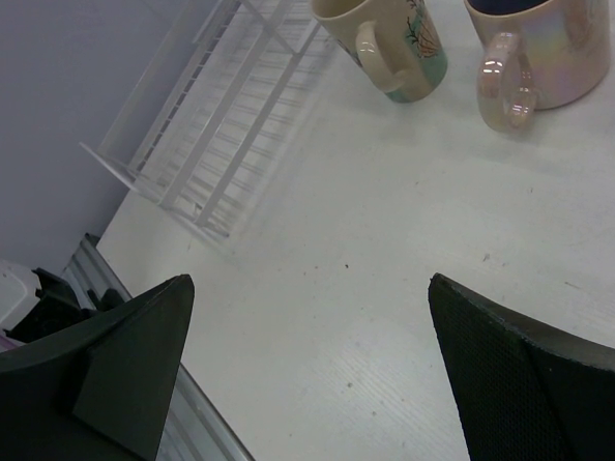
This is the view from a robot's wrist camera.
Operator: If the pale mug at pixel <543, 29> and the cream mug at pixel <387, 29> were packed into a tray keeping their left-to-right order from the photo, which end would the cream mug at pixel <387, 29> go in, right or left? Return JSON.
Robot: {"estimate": "left"}
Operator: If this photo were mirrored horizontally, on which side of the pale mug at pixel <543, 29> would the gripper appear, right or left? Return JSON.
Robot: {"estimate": "right"}
